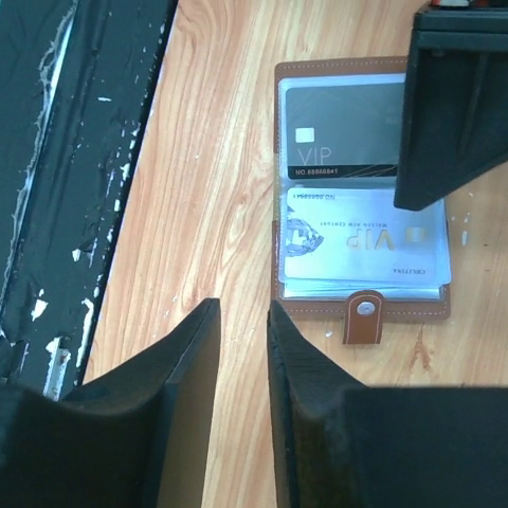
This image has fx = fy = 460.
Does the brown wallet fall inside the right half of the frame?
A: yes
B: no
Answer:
A: yes
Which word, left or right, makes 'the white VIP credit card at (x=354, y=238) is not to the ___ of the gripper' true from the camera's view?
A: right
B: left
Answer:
B: left
